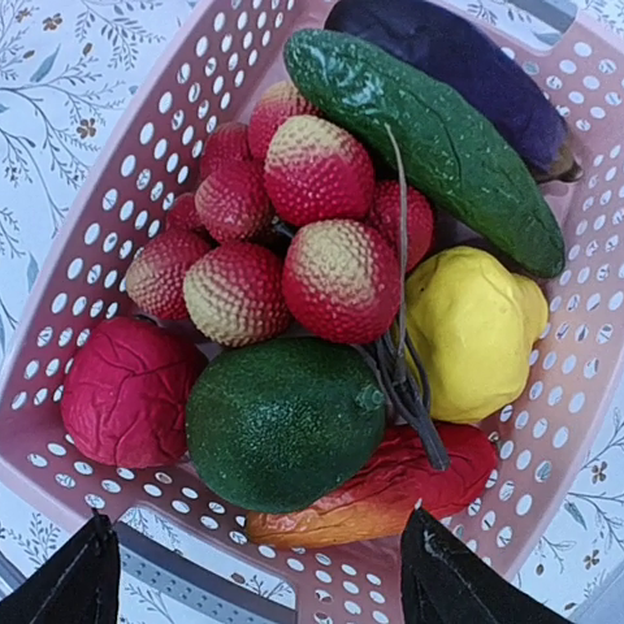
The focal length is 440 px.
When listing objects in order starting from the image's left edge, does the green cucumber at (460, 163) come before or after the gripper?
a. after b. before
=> a
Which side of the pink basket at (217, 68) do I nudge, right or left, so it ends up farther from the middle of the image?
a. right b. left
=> a
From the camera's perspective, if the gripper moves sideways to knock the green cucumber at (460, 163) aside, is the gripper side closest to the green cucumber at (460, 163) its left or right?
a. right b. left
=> a
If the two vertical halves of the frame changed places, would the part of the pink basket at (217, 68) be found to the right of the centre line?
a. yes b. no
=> a
